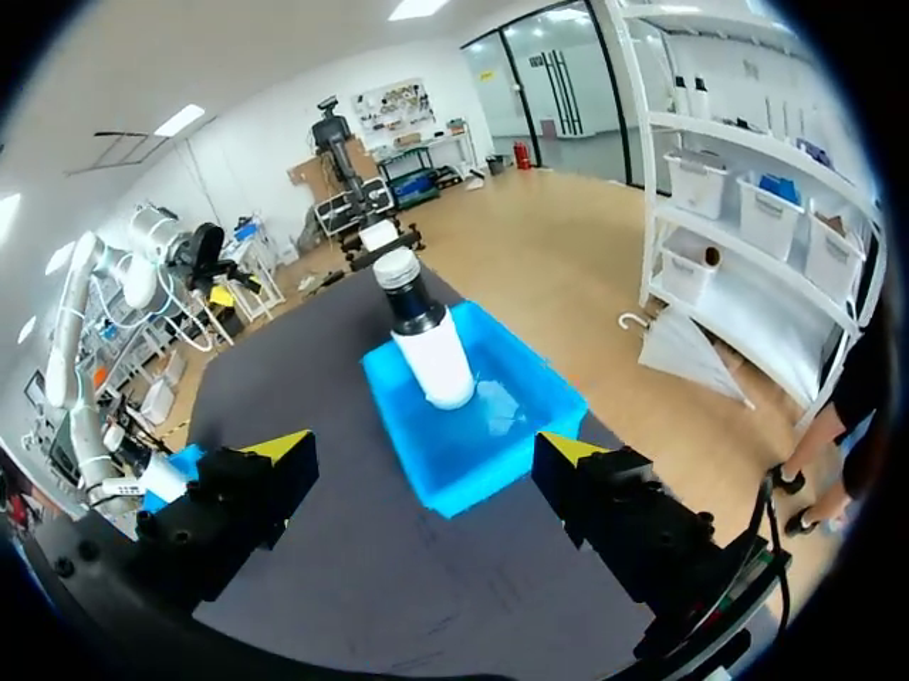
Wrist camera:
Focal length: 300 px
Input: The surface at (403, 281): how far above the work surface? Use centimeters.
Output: Roughly 18.2 cm
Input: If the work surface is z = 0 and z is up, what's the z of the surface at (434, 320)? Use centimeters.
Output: Roughly 13.2 cm
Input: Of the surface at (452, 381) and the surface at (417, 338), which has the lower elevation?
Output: The surface at (452, 381)
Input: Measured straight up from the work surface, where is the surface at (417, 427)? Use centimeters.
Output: Roughly 0.0 cm
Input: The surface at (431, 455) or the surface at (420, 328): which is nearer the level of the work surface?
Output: The surface at (431, 455)
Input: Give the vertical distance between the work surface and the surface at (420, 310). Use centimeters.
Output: Roughly 14.7 cm
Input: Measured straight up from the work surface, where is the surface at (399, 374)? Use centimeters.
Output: Roughly 2.6 cm
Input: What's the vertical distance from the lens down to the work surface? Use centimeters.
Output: Roughly 31.1 cm
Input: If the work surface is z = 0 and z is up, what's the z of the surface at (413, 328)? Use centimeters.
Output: Roughly 13.4 cm
